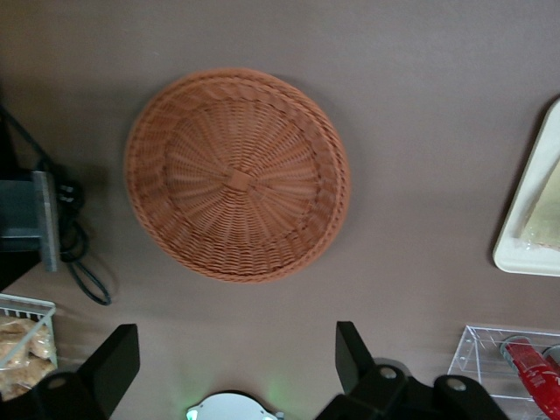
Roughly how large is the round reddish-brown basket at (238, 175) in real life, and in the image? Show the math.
Physical span ~ 28.7 cm
Opposite edges: (135, 124), (340, 226)
Span in pixels = sqrt((340 - 135)**2 + (226 - 124)**2) = 229 px
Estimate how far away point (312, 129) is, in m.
0.415
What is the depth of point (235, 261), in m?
0.515
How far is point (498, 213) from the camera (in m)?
0.493
